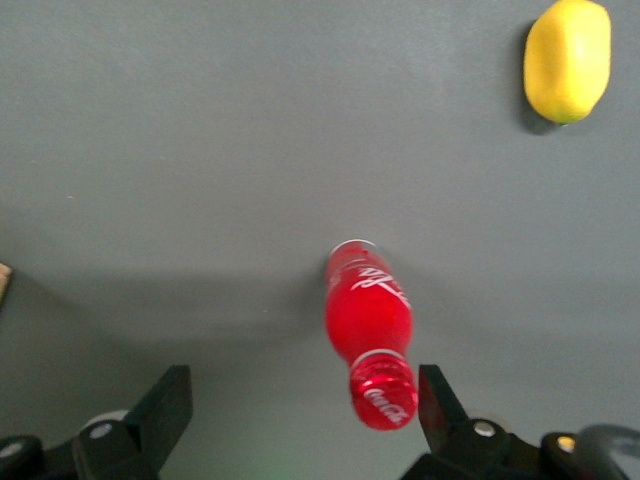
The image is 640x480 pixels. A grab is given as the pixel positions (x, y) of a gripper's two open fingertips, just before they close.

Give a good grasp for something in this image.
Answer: [[296, 359], [446, 348]]

